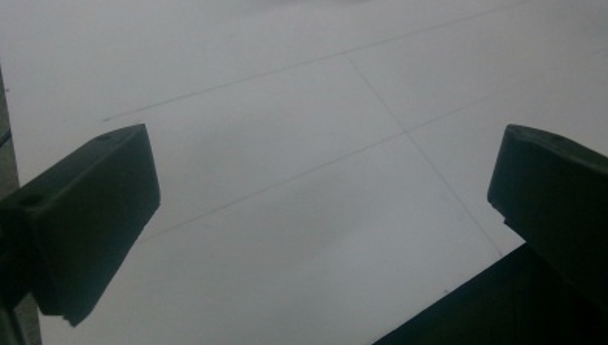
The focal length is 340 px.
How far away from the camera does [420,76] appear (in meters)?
0.292

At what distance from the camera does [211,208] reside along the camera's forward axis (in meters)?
0.207

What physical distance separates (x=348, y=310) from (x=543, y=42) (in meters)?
0.344

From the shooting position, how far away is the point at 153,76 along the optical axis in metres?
0.250

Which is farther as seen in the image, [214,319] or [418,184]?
[418,184]

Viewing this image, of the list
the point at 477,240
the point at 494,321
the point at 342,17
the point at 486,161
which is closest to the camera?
the point at 494,321

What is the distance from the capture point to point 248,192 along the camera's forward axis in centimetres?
21.5

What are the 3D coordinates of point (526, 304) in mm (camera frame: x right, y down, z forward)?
(136, 80, 206)

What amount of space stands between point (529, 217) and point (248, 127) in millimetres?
191

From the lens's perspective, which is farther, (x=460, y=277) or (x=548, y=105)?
(x=548, y=105)

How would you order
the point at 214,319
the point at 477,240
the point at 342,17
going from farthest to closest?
1. the point at 342,17
2. the point at 477,240
3. the point at 214,319

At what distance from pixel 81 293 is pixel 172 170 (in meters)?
0.161

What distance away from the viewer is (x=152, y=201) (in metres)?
0.084

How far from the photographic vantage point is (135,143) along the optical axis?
77mm

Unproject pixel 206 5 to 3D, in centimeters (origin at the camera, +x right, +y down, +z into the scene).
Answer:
(-8.8, -15.1, 29.8)

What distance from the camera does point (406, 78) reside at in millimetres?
289

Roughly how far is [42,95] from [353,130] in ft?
0.722

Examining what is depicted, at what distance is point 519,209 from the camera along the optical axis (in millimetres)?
82

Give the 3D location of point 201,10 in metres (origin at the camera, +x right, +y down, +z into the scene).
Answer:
(-0.091, -0.145, 0.295)

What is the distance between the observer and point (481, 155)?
0.848ft

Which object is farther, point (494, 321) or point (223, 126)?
point (223, 126)

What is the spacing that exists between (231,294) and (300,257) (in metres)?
0.044

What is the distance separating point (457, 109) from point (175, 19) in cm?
25.0
